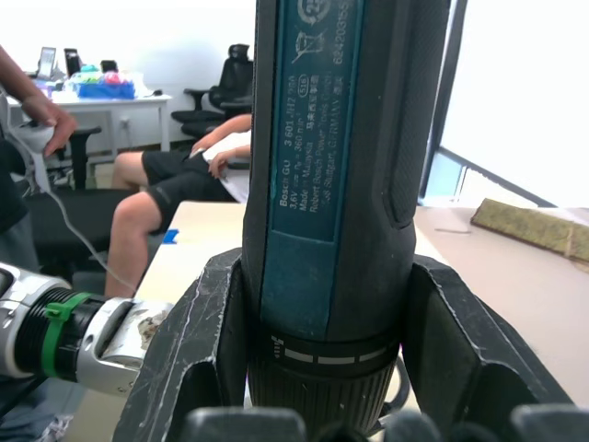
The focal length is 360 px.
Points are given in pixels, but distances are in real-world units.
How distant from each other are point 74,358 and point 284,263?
0.707 ft

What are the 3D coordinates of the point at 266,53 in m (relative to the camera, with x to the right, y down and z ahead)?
(-0.005, -0.029, 0.062)

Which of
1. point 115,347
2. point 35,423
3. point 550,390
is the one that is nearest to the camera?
point 550,390

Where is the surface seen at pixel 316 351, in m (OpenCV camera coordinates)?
(0.004, 0.026, 0.072)

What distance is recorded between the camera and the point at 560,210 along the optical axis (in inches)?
27.58

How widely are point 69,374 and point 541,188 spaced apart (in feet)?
3.576

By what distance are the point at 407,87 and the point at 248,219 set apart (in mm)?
37

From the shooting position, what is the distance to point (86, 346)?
220 millimetres

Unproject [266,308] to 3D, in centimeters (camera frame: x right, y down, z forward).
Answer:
(-0.6, 1.8, 7.4)

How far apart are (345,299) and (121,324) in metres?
0.219

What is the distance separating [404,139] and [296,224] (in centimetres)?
2.4

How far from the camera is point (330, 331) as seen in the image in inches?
2.77

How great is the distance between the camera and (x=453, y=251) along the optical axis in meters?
0.533

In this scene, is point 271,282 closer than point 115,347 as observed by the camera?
Yes

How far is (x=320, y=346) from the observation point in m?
0.072

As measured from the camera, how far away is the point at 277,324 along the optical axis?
2.88 inches

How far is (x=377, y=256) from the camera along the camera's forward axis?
2.63 inches

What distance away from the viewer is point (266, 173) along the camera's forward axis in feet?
0.214

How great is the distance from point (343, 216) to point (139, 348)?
0.202 m

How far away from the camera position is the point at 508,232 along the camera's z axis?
0.585m

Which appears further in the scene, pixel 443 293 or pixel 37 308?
pixel 37 308

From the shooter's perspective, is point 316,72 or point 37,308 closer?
point 316,72

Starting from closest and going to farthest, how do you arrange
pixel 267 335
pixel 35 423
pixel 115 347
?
pixel 267 335 → pixel 115 347 → pixel 35 423
